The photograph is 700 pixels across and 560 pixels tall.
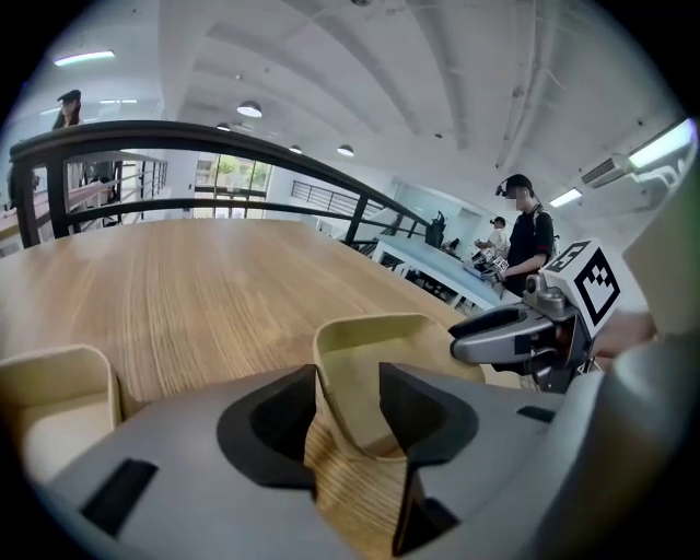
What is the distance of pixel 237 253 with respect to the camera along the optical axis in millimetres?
279

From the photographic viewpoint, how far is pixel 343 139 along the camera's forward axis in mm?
5246

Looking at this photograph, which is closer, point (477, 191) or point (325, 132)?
point (477, 191)

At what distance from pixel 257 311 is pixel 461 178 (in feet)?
19.48

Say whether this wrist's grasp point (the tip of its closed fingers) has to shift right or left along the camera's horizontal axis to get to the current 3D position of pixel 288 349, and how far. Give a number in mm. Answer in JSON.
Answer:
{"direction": "left", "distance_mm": 70}

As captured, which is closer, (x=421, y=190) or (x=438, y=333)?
(x=438, y=333)

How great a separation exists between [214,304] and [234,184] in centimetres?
856.8

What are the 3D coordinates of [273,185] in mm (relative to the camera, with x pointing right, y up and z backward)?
(-3490, 4537, -6704)

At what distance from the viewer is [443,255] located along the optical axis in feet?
4.88

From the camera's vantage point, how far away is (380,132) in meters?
4.55

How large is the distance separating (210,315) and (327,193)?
24.975 feet

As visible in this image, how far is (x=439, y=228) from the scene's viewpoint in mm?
2172

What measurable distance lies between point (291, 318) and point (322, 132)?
7821 millimetres

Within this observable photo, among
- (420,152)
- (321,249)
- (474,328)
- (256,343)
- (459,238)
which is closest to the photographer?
(256,343)

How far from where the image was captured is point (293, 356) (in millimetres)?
153

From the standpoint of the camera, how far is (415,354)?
0.16 m

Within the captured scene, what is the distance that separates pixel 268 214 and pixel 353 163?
4.46m

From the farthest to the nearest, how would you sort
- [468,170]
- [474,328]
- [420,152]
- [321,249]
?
[420,152], [468,170], [321,249], [474,328]

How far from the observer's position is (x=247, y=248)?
308 millimetres

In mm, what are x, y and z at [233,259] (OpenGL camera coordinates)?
(-203, 40, -257)

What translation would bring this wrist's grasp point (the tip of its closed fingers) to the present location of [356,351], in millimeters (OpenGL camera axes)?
(-2, -9, -32)

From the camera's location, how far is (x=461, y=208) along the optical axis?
472.6 cm

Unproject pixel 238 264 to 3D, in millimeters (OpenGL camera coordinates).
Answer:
(-188, 31, -252)

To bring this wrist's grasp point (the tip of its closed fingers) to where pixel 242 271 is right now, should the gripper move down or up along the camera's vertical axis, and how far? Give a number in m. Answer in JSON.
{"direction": "up", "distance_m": 0.070}

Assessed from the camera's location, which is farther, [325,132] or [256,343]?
[325,132]

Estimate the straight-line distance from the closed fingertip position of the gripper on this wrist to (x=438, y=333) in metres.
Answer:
0.10

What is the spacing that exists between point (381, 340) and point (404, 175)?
620.9 cm
